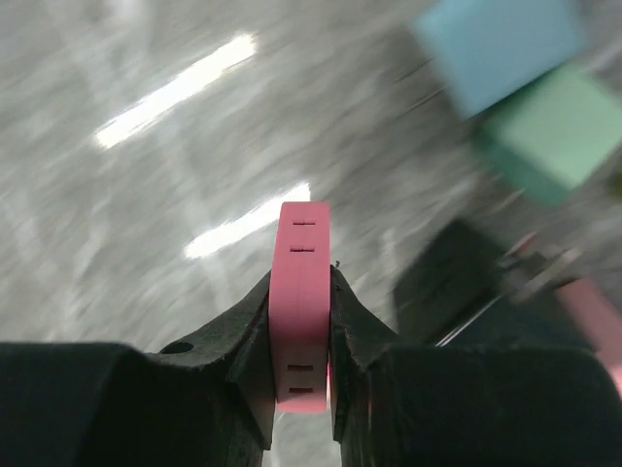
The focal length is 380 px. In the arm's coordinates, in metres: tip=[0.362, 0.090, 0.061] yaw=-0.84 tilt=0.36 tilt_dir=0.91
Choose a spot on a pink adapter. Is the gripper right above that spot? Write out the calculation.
Pink adapter: pixel (298, 297)
Going straight down, the gripper lands at: (304, 278)
Error right in the picture ~ 0.002 m
Error up in the picture ~ 0.019 m (as if seen from straight overhead; perspective puts the point's pixel below the landing spot)
Picture right, in the arm's axes = (cos(yaw), sin(yaw)) = (cos(-0.84), sin(-0.84)) = (0.667, -0.745)
Picture up, in the arm's axes = (-sin(yaw), cos(yaw)) = (0.745, 0.667)
Move = error right * picture right + error up * picture up = 0.002 * (0.667, -0.745) + 0.019 * (0.745, 0.667) = (0.015, 0.011) m
New position = tip + move = (0.362, 0.090) + (0.015, 0.011) = (0.377, 0.101) m
Distance to move = sqrt(0.015**2 + 0.011**2) = 0.019 m
Lined up (within 0.02 m)? 0.019 < 0.02, so yes
